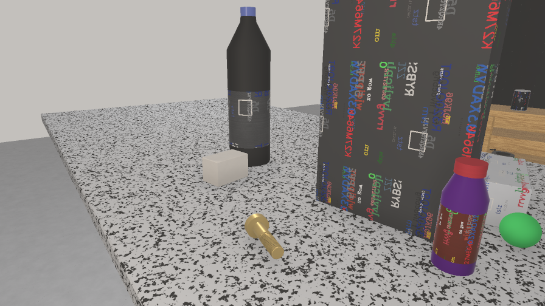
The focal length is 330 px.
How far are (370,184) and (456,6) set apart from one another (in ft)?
0.778

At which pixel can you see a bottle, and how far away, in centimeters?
(249, 90), 64.8 centimeters

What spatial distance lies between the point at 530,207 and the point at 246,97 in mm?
512

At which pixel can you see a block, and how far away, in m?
(225, 167), 0.592 m

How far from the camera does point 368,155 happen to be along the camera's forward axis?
0.459m

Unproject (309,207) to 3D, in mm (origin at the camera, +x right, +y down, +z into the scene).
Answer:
(57, 85, 515)

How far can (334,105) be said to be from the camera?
1.575 feet

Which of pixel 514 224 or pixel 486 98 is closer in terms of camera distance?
pixel 486 98

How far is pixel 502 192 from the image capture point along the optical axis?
0.449 metres

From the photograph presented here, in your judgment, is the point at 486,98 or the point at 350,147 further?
the point at 350,147

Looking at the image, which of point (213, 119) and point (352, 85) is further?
point (213, 119)

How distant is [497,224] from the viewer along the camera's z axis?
461mm

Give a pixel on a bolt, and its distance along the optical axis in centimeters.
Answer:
[259,229], 40.9 centimeters

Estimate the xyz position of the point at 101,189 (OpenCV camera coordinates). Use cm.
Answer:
(-29.5, 6.3, 57.5)

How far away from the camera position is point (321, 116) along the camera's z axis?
499 mm

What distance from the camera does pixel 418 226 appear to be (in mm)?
433

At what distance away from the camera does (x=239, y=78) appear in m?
0.644

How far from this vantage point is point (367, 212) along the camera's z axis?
0.480 m

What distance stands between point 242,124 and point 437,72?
0.383m

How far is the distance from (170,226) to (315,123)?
2.434ft

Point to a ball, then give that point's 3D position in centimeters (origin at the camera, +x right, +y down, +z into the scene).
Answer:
(520, 230), at (29.5, 9.2, 39.7)
